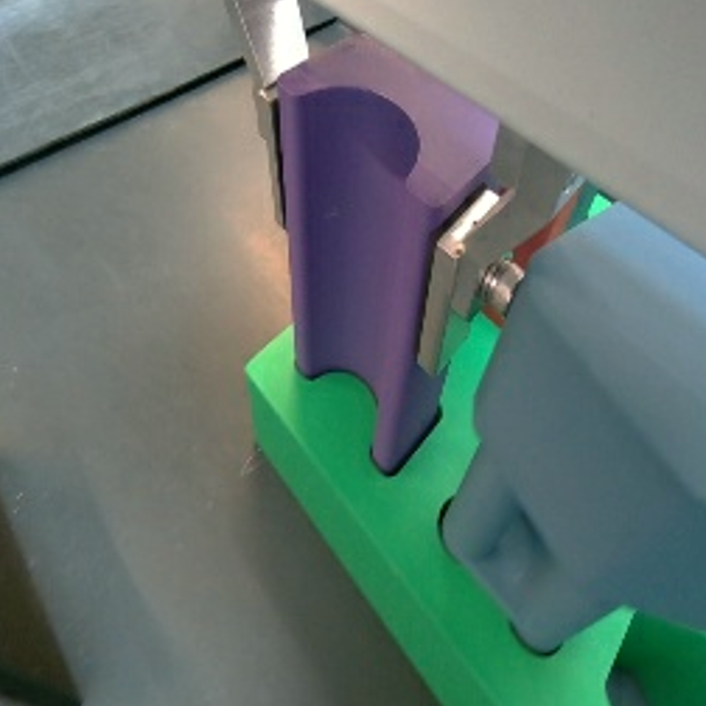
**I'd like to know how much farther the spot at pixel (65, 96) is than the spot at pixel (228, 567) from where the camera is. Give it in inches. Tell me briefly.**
The spot at pixel (65, 96) sits 5.2 inches further back.

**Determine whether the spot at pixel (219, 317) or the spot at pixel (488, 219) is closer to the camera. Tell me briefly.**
Pretty sure it's the spot at pixel (488, 219).

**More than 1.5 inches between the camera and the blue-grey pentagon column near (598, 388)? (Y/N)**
Y

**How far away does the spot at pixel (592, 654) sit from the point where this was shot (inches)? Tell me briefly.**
Its depth is about 6.0 inches.

